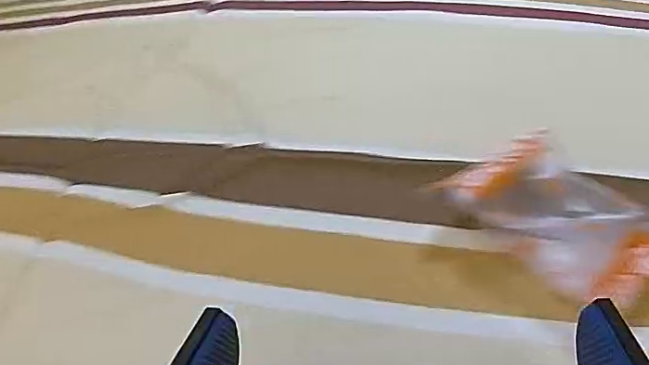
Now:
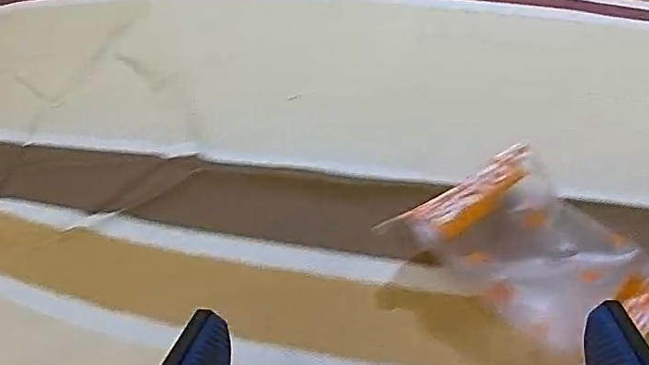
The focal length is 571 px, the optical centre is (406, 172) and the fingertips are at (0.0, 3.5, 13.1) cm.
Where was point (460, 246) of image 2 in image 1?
[489, 210]
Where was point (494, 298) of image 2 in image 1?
[521, 253]
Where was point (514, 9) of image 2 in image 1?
[535, 23]
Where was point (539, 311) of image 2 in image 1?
[562, 262]
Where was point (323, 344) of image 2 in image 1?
[372, 292]
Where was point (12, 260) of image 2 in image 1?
[90, 234]
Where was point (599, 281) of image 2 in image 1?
[613, 237]
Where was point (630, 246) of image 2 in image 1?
[639, 209]
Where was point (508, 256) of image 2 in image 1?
[531, 218]
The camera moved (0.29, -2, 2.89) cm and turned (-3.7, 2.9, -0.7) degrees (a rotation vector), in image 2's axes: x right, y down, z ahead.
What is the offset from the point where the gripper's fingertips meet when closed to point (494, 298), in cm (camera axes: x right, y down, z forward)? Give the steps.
Match in image 1: (521, 253)
Lens distortion: small
Without the rotation = (521, 253) rotated by (3.7, -2.9, 0.7) degrees = (490, 216)
Disparity in y = 216 - 298 = -82 px
Pixels from centre = 216 - 172 = 44 px
Depth = (focal length * move down - pixels from centre * move ahead) / disparity = (571 * (-2) - 44 * 2.89) / (-82) = (-1142 - 127.16) / (-82) = -1269.16 / (-82) = 15.5 cm
Right of the camera = (x - centre x) * depth / focal length = (494 - 406) * 15.5 / 571 = 2.4 cm
Down from the camera = (y - centre y) * depth / focal length = (298 - 172) * 15.5 / 571 = 3.4 cm
Offset = (right, down, depth) - fingertips = (2.4, 3.4, 15.5) - (0.0, 3.5, 13.1) = (2.4, -0.1, 2.4) cm
Is that point where the fingertips would close? no
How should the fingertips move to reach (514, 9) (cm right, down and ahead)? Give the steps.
Match in image 1: (535, 23)
Lens distortion: small
Without the rotation = (535, 23) rotated by (3.7, -2.9, 0.7) degrees = (509, -14)
Disparity in y = -14 - 9 = -23 px
Pixels from centre = -14 - 172 = -186 px
Depth = (focal length * move down - pixels from centre * move ahead) / disparity = (571 * (-2) - (-186) * 2.89) / (-23) = (-1142 - (-537.54)) / (-23) = -604.46 / (-23) = 26.3 cm
Right of the camera: about 5.2 cm
Down from the camera: about -7.8 cm
Offset = (right, down, depth) - fingertips = (5.2, -7.8, 26.3) - (0.0, 3.5, 13.1) = (5.2, -11.3, 13.2) cm
Is that point where the fingertips would close? no
